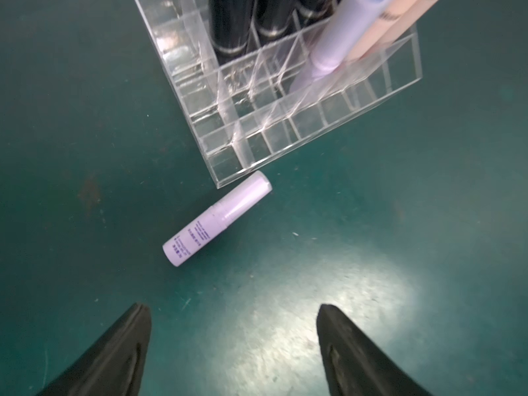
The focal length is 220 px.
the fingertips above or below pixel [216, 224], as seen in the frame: Below
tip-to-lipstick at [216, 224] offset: Left: 1.2 cm, up: 0.5 cm, forward: 5.8 cm
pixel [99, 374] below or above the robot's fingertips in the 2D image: Below
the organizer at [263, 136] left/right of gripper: Right
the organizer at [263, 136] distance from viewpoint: 16.4 cm
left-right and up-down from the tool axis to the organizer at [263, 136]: Right: 2.2 cm, up: 4.8 cm
